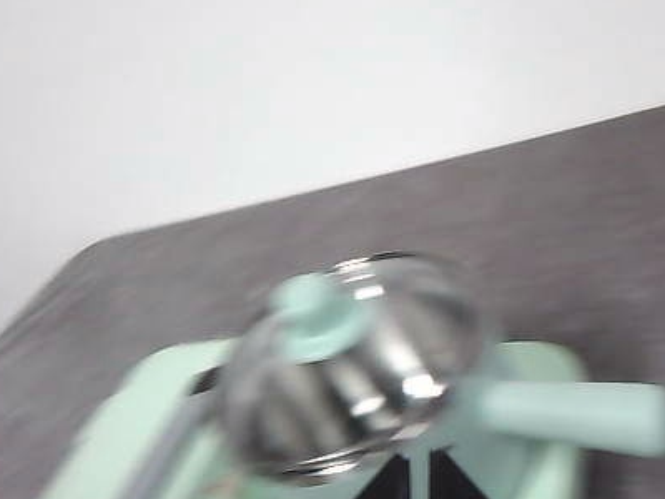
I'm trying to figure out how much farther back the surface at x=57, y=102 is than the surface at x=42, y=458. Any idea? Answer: about 28.3 centimeters
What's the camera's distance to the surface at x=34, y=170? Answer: about 110.8 centimeters
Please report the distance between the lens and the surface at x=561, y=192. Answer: about 68.0 centimeters
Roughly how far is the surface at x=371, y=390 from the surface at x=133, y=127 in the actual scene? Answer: about 72.2 centimeters
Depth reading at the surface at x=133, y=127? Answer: about 99.5 centimeters
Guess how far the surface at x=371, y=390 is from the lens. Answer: about 36.1 centimeters
